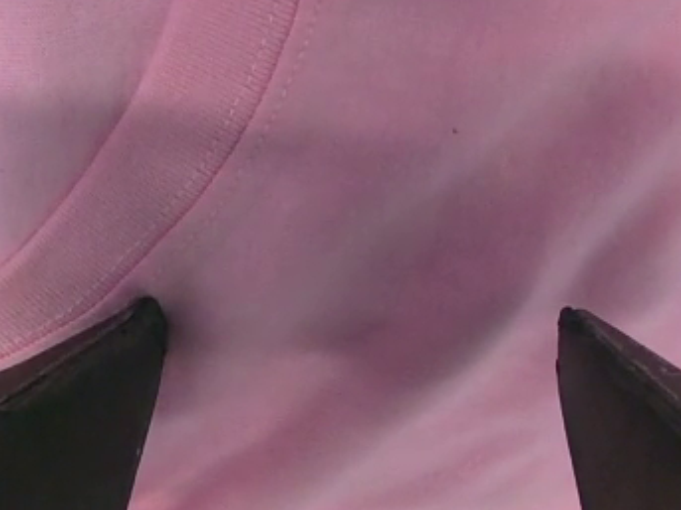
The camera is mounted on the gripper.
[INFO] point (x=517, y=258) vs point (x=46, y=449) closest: Point (x=46, y=449).
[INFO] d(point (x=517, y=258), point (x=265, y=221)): 5.3 cm.
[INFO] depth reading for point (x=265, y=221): 14.5 cm.
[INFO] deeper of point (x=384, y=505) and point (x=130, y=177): Point (x=384, y=505).
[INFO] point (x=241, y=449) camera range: 17.5 cm.
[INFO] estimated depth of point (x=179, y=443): 17.2 cm.
